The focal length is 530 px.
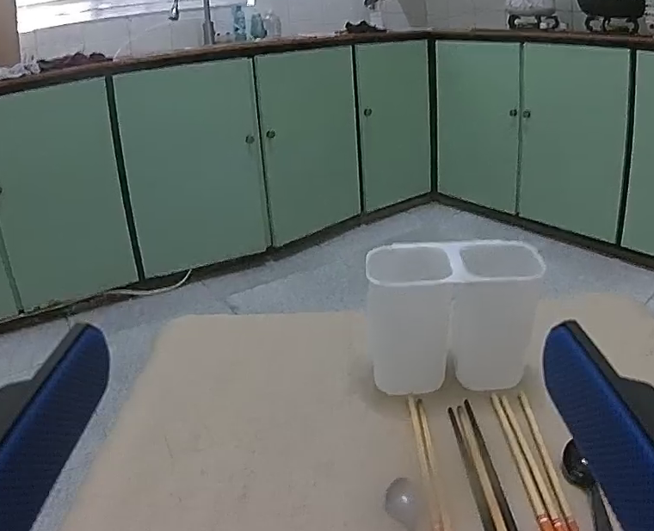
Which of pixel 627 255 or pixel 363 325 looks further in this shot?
pixel 627 255

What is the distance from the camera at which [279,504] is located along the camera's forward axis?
37.4 cm

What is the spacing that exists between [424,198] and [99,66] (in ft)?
5.157

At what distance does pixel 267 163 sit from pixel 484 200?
95.9 cm

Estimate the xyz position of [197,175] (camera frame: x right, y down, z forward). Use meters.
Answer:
(-0.432, -0.294, 1.709)

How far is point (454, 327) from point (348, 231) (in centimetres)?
176.9

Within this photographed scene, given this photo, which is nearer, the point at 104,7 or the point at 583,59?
the point at 583,59

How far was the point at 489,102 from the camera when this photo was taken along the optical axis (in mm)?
1993

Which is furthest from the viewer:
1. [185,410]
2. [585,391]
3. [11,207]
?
[11,207]

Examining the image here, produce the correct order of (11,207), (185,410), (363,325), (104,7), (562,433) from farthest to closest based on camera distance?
(104,7), (11,207), (363,325), (185,410), (562,433)

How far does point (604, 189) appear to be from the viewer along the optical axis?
5.542 ft

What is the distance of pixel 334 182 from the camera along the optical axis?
203.9 cm

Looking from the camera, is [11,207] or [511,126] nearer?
[11,207]

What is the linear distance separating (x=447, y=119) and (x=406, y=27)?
32.98 inches

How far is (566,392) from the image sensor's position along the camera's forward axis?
10.4 cm

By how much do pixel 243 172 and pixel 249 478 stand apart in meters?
1.500

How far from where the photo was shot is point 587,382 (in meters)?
0.095

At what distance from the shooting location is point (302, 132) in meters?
1.882

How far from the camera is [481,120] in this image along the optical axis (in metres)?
2.058

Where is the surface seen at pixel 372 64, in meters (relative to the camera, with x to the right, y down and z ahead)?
(0.182, -0.798, 1.996)

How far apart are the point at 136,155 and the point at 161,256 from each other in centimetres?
35.6

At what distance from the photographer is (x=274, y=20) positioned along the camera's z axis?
87.07 inches

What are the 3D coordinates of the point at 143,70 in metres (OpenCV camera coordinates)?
(-0.574, -0.589, 1.487)
